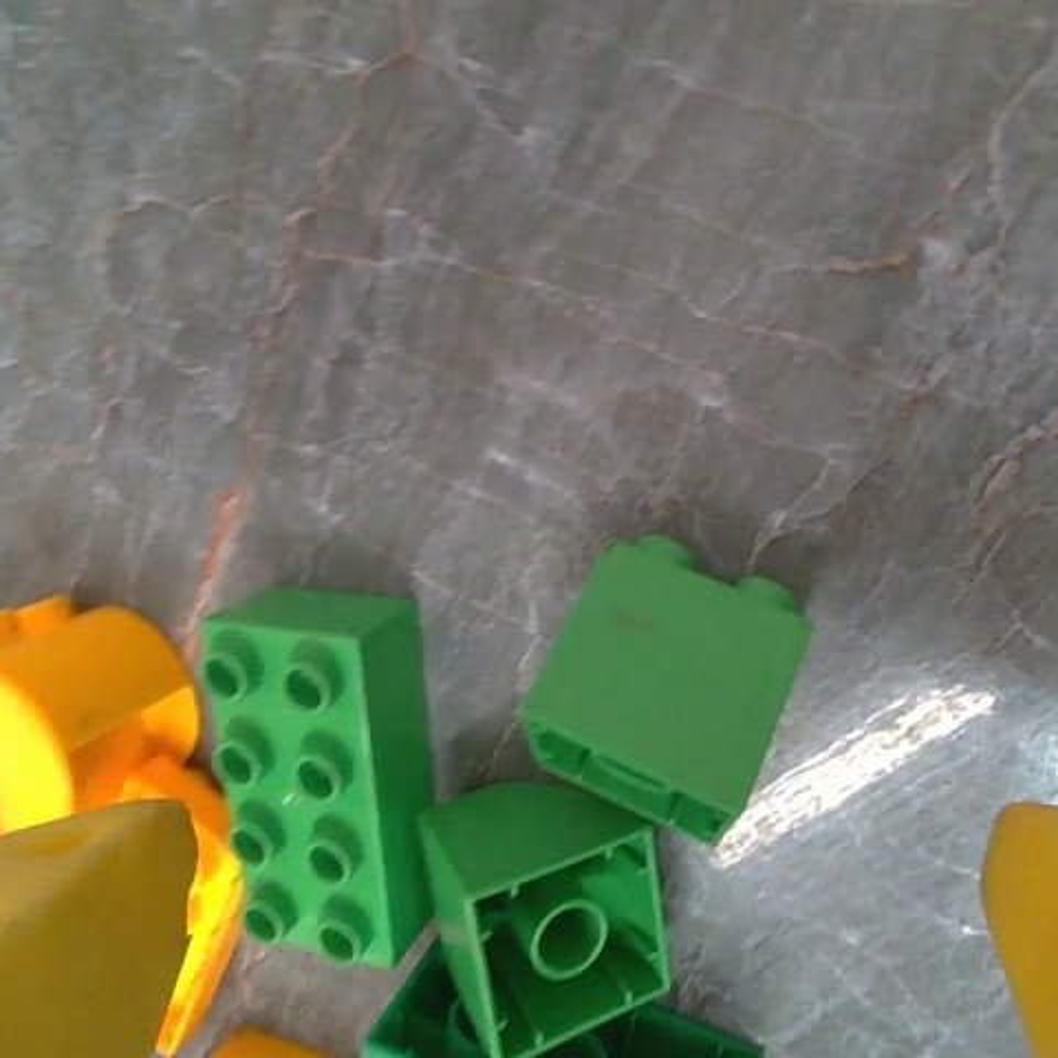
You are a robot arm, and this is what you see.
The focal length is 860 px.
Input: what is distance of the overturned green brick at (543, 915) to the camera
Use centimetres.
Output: Its depth is about 13.4 centimetres.
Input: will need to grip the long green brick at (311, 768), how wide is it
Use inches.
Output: I'd estimate 1.4 inches.
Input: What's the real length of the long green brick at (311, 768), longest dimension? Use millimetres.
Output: Best guess, 66 millimetres.
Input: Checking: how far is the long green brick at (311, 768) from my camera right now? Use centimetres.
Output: It's about 14.4 centimetres away.
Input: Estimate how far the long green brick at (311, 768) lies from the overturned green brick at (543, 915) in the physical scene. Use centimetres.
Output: It's about 4.5 centimetres.
